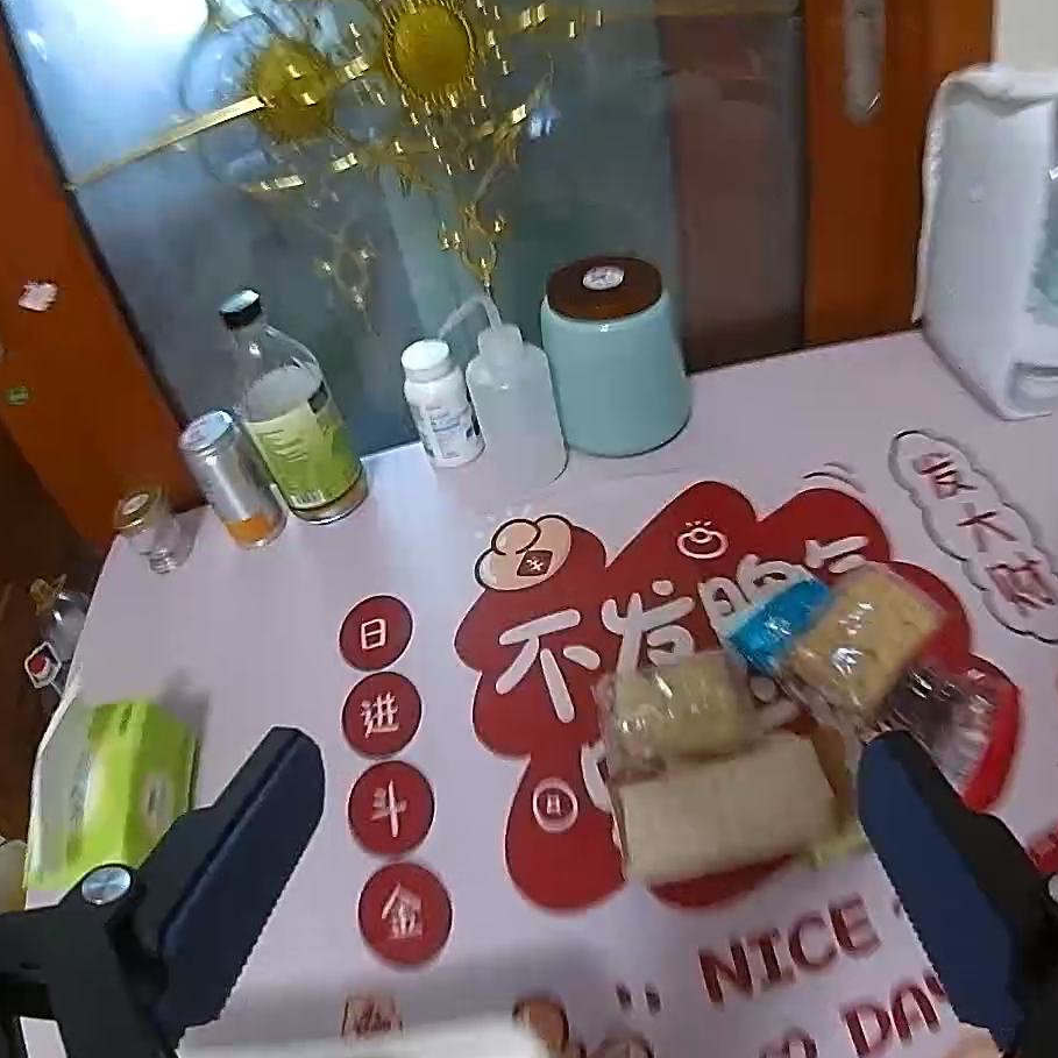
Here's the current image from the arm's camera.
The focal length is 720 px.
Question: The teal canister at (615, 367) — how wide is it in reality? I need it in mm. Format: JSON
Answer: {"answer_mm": 96}

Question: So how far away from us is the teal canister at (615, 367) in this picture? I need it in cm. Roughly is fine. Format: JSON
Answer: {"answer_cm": 50}

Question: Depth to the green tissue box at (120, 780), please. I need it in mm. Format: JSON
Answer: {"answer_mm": 344}

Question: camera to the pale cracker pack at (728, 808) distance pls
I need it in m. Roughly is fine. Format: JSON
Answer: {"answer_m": 0.34}

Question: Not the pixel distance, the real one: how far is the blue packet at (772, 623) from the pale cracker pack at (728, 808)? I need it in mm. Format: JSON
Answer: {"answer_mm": 122}

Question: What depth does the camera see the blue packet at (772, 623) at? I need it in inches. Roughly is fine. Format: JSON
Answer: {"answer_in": 17}

